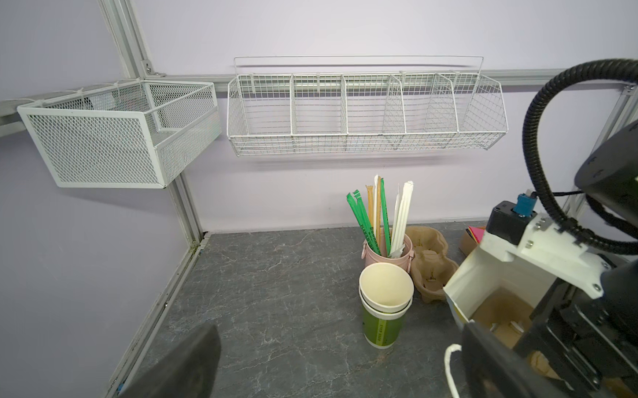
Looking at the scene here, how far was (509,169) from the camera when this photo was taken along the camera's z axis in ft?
2.317

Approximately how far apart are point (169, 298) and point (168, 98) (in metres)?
0.410

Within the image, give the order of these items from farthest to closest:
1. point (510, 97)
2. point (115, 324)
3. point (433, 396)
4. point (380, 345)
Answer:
point (510, 97) > point (115, 324) > point (380, 345) > point (433, 396)

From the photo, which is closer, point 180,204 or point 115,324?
point 115,324

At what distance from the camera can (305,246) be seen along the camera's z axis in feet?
2.214

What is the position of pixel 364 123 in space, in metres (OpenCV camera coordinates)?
(0.119, -0.182, 0.628)

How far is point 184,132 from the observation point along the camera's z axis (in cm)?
42.4

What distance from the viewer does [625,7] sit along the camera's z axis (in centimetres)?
51.4

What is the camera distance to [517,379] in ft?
0.202

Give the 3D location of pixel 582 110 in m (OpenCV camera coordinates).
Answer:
(0.721, -0.226, 0.624)

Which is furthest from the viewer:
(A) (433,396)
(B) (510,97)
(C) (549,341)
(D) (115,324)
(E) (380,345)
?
(B) (510,97)

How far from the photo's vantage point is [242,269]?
2.034 ft

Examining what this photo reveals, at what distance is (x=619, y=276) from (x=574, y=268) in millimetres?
25

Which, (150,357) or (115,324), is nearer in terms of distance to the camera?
(150,357)

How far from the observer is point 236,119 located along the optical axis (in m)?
0.564

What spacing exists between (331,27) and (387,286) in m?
0.506

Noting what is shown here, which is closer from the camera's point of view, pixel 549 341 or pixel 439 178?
pixel 549 341

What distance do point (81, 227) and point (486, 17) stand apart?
2.857 feet

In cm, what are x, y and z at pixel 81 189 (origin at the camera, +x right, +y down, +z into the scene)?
(-39.2, -1.4, 43.9)

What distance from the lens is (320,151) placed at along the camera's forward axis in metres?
0.545

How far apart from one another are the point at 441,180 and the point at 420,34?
0.374m

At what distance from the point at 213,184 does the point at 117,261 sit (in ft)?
0.899

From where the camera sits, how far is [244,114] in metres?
0.612
